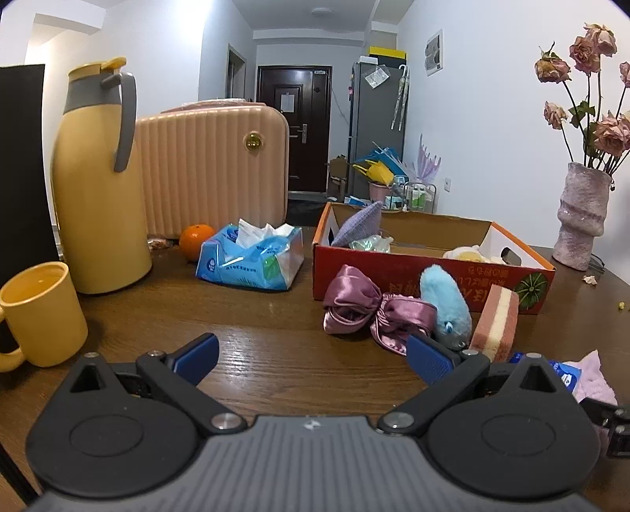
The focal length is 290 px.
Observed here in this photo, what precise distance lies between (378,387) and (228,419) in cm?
19.9

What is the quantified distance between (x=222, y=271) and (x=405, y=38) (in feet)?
11.176

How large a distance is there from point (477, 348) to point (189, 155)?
0.475 m

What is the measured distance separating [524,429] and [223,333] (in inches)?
11.10

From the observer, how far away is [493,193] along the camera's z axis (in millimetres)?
1236

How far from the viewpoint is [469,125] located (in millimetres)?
1425

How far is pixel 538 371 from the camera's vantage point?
73 mm

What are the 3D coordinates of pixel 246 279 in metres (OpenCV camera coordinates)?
(-0.084, 0.020, 0.364)

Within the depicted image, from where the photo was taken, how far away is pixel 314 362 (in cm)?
25.9

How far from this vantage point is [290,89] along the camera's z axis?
163.40 inches

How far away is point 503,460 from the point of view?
3.9 cm

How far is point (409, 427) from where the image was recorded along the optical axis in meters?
0.057

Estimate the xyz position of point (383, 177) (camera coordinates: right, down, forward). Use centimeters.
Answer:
(62.9, -76.9, 252.9)

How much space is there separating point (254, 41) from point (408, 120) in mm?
2991

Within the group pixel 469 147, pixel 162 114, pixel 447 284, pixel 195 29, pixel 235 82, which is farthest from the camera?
pixel 235 82

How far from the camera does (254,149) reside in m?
0.435

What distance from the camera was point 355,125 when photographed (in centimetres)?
278.2

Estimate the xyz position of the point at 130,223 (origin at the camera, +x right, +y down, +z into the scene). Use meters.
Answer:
(-0.247, -0.053, 0.341)

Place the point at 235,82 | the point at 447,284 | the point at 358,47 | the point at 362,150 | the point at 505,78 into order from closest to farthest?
1. the point at 447,284
2. the point at 505,78
3. the point at 362,150
4. the point at 235,82
5. the point at 358,47

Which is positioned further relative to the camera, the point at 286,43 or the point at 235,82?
the point at 286,43

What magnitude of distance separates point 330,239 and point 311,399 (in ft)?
0.846

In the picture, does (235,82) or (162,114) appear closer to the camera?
(162,114)

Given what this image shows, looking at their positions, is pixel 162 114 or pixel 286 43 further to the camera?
pixel 286 43
